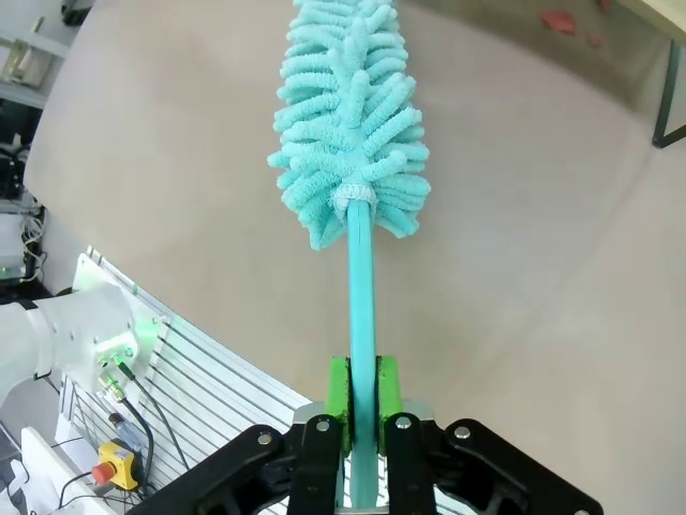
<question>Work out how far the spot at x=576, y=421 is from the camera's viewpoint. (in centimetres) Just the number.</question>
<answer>29.3</answer>
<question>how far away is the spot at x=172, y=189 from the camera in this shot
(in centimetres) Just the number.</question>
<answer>42.8</answer>
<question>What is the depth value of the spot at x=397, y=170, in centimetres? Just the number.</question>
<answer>15.2</answer>
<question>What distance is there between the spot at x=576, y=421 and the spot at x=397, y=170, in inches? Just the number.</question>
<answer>11.9</answer>
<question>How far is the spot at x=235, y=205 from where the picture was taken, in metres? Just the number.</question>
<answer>0.399</answer>
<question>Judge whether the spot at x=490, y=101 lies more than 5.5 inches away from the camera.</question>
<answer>yes</answer>
